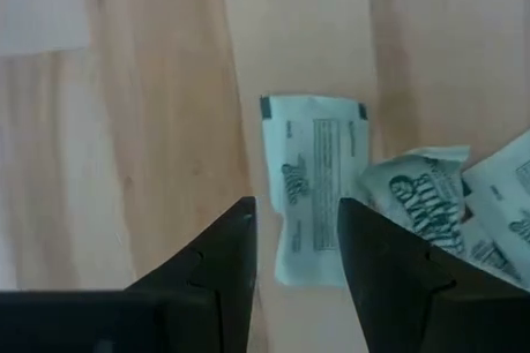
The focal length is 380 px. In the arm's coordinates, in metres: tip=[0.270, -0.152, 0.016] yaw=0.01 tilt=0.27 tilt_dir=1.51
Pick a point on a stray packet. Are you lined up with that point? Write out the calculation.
Stray packet: pixel (314, 126)
Spot straight below the gripper: (296, 205)
Error right in the picture: about 0.005 m
Error up in the picture: about 0.025 m
Picture right, in the arm's axes = (cos(yaw), sin(yaw)) = (cos(0.01), sin(0.01)) = (1.000, 0.010)
Picture up, in the arm's axes = (-sin(yaw), cos(yaw)) = (-0.010, 1.000)
Move = error right * picture right + error up * picture up = 0.005 * (1.000, 0.010) + 0.025 * (-0.010, 1.000) = (0.005, 0.025) m
New position = tip + move = (0.270, -0.152) + (0.005, 0.025) = (0.275, -0.127) m
Distance to move = sqrt(0.005^2 + 0.025^2) = 0.025 m
Lined up (within 0.02 m)? 0.025 >= 0.02, so no
